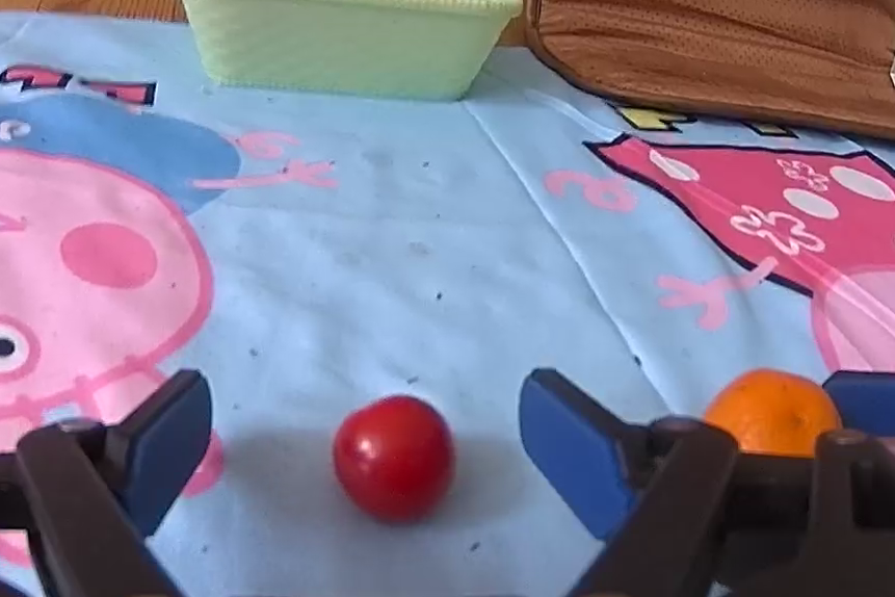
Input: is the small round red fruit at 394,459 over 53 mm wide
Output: no
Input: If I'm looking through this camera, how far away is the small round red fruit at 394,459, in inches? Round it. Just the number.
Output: 6
